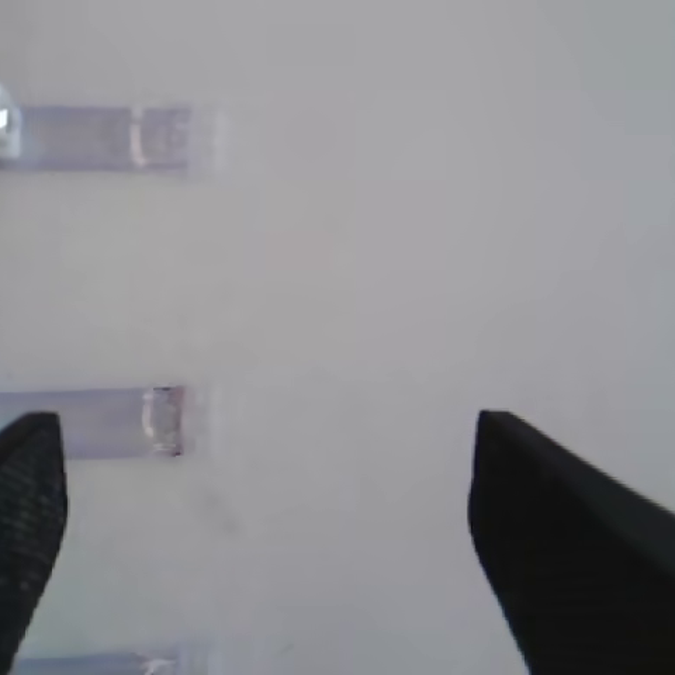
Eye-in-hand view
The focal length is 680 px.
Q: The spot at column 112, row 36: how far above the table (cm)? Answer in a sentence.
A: It's 0.0 cm up.
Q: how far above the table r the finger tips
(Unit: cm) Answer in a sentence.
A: I'd estimate 23.2 cm.
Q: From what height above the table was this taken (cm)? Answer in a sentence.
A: It's 35.6 cm up.
